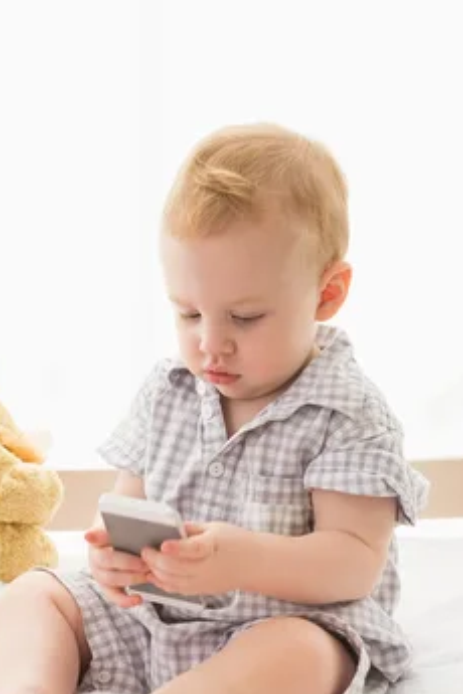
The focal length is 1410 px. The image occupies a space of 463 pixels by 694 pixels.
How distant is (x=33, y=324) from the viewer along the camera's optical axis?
2.02 metres

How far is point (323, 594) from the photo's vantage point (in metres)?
1.15

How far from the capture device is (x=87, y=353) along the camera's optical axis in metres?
2.04

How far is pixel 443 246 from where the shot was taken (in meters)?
2.10

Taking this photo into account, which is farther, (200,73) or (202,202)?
(200,73)

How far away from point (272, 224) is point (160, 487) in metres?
0.28

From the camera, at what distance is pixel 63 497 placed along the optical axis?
1708mm

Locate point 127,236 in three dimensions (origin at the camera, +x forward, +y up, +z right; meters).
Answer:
(2.02, 0.16, -0.15)

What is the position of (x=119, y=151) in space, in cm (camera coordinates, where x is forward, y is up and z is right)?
(200, 28, -16)

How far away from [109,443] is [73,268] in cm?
71

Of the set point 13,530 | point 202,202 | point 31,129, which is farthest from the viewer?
point 31,129

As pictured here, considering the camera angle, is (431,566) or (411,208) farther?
(411,208)

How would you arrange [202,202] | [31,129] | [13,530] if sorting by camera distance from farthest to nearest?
[31,129] → [13,530] → [202,202]

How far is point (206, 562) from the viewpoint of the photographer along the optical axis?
1.06m

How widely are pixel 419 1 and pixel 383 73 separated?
116 millimetres

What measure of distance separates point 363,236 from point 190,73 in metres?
0.34

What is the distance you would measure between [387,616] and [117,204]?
0.93m

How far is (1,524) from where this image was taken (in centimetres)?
164

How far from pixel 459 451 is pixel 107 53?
785mm

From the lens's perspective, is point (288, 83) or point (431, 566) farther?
point (288, 83)

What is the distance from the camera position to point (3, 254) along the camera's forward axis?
1991 mm

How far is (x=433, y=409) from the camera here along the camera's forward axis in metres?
2.12

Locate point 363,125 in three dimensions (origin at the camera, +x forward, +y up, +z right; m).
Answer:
(2.05, 0.32, 0.19)
